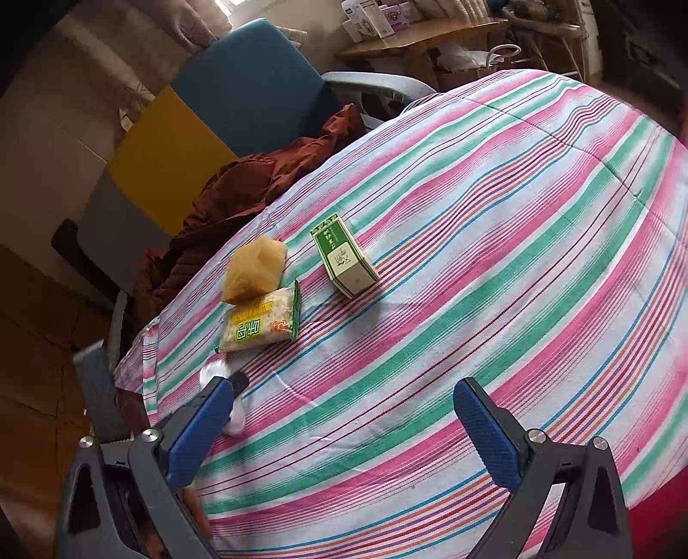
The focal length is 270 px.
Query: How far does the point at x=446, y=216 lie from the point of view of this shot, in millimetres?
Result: 205
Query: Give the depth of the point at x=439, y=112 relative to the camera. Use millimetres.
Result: 271
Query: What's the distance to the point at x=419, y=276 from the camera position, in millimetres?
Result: 195
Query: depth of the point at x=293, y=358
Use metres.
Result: 0.221
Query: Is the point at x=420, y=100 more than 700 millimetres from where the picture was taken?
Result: No.
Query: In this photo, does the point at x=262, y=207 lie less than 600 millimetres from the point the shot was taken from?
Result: Yes.
